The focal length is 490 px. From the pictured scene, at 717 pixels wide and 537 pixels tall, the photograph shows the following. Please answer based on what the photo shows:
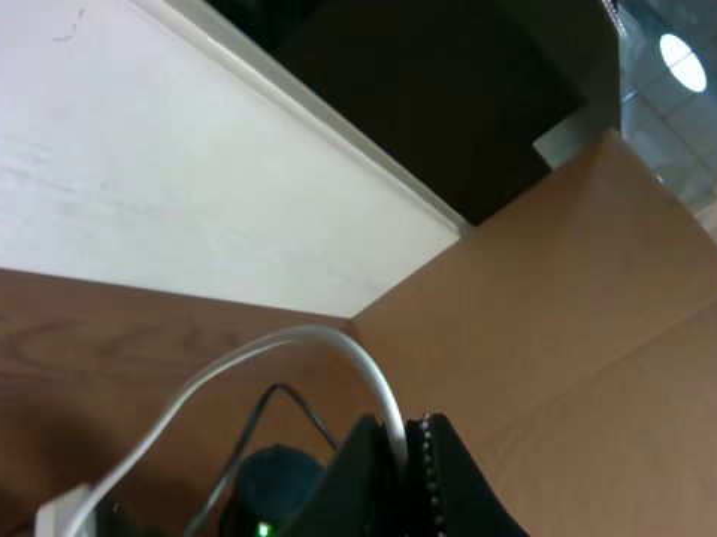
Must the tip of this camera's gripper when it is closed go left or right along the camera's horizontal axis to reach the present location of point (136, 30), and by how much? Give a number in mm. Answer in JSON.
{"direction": "left", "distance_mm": 195}

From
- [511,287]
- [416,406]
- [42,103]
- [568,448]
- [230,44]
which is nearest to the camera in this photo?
[42,103]

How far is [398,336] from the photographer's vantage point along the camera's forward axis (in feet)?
3.89

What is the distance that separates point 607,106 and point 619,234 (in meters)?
0.30

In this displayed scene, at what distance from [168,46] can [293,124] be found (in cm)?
17.9

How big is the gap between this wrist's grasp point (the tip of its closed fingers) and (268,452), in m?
0.25

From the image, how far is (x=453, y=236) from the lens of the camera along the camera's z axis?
3.689 ft

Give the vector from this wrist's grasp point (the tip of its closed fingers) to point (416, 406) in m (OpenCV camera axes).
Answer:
(0.129, 0.292, 1.041)

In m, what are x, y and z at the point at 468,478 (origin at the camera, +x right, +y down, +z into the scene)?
(0.015, 0.029, 0.066)

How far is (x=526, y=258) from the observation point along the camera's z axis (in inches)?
41.74

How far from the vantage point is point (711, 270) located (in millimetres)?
879

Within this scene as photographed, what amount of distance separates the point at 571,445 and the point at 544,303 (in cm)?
29.8

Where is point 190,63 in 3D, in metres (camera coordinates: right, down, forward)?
(-0.158, -0.195, 0.474)

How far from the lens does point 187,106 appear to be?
513mm

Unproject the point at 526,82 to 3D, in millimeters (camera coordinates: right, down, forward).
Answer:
(324, -359, 908)

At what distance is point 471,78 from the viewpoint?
843 mm

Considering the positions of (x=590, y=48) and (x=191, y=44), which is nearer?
(x=191, y=44)

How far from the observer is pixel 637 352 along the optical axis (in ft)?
3.03

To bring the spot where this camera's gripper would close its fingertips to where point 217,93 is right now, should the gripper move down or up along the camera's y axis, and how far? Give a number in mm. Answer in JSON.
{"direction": "up", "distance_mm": 215}

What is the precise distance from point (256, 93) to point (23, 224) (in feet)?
0.94

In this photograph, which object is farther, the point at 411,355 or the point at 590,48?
the point at 411,355

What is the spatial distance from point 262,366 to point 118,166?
0.44 m

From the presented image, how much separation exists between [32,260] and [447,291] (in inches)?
31.71

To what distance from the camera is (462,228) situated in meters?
1.12

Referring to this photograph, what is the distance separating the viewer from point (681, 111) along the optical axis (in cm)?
306.9

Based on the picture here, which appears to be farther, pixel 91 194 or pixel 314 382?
pixel 314 382

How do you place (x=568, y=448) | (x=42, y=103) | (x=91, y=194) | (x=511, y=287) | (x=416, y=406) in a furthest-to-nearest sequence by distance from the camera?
1. (x=416, y=406)
2. (x=511, y=287)
3. (x=568, y=448)
4. (x=91, y=194)
5. (x=42, y=103)
